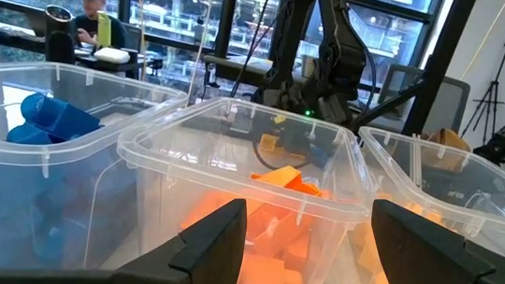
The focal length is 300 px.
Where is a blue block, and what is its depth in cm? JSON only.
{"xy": [48, 112], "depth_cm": 27.8}
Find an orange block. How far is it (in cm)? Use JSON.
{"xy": [296, 250], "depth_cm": 21.9}
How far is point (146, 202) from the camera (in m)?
0.222
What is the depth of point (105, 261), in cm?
28.7
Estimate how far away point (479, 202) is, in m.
0.402
